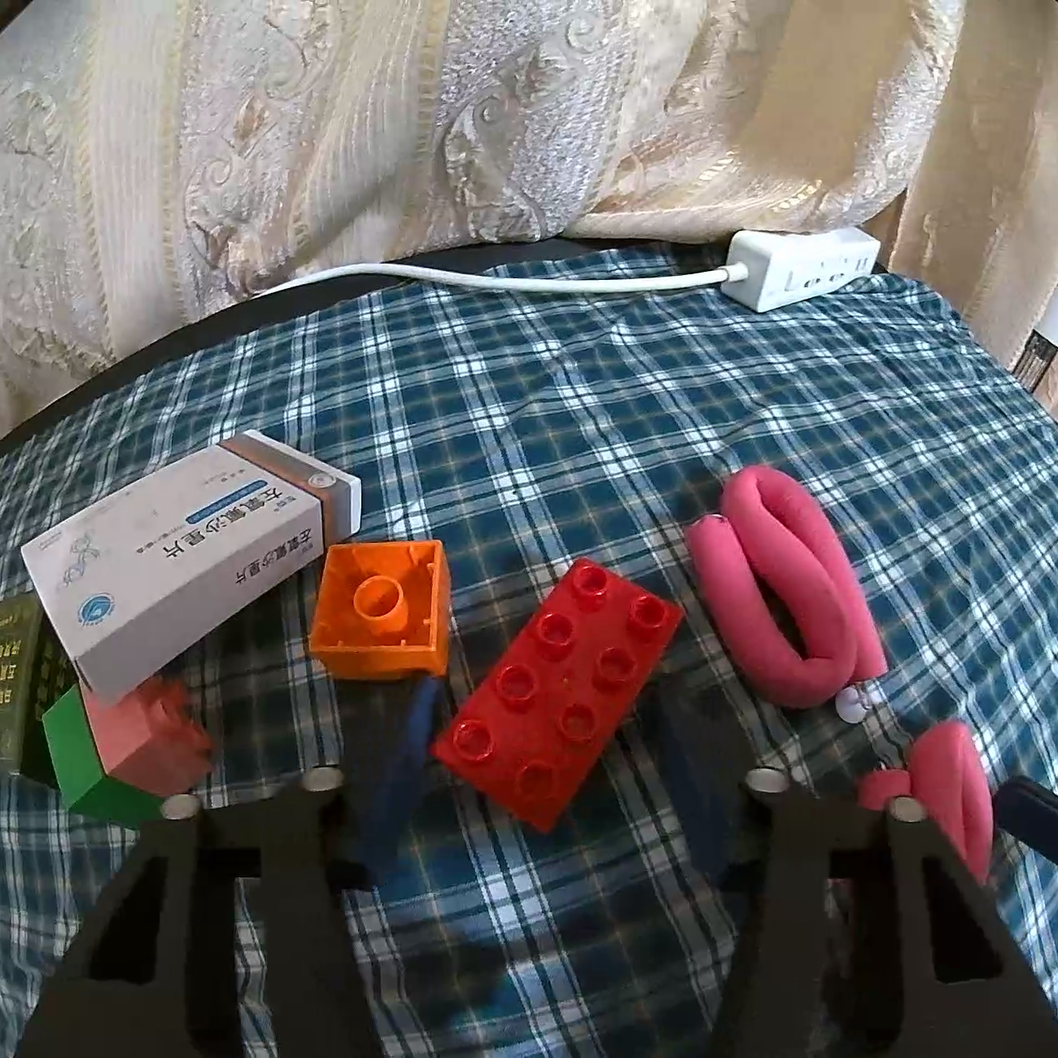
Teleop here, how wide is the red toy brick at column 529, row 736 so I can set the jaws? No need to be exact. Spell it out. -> Three centimetres.
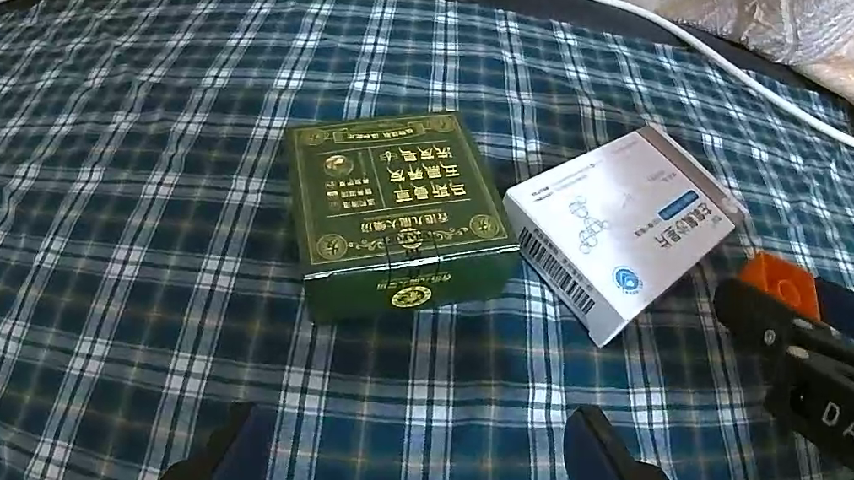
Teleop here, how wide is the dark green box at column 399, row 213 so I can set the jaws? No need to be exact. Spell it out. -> Six centimetres.
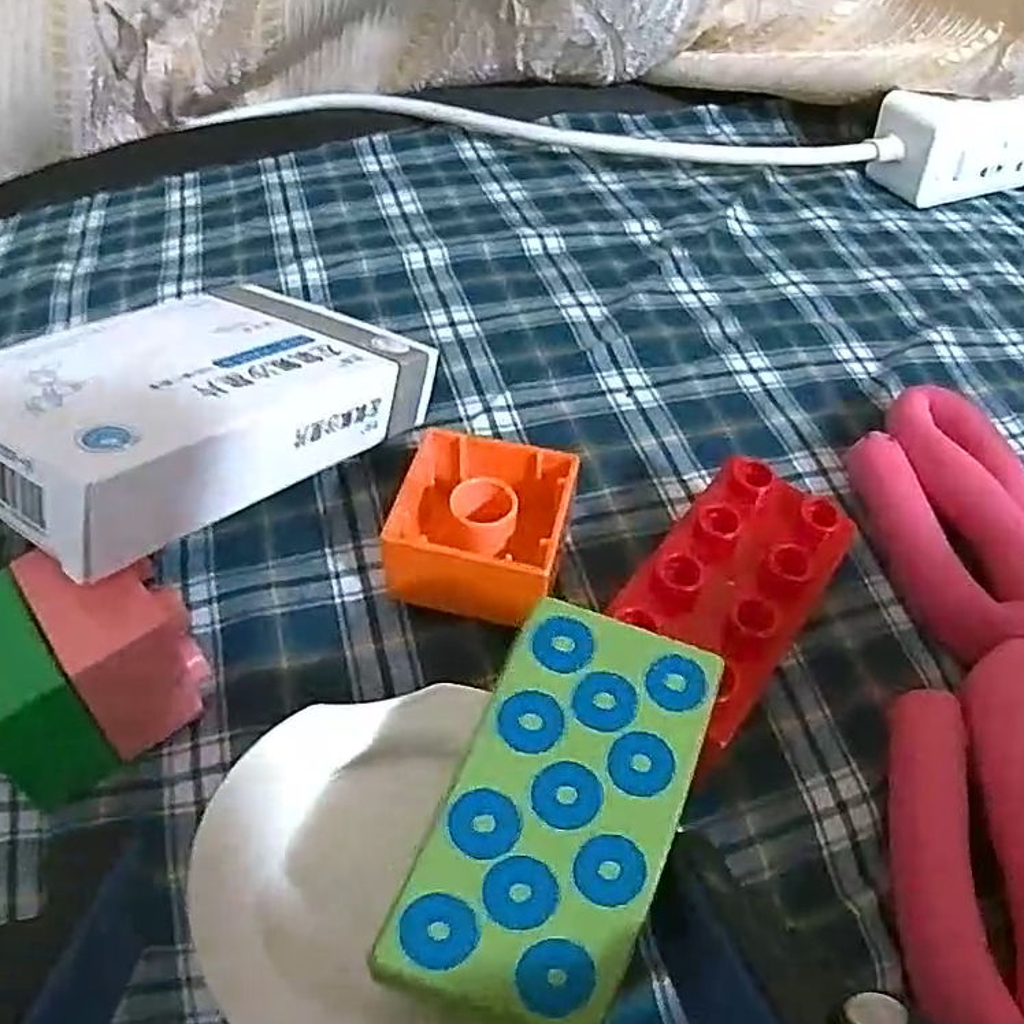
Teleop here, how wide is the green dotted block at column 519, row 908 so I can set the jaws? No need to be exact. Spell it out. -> Three centimetres.
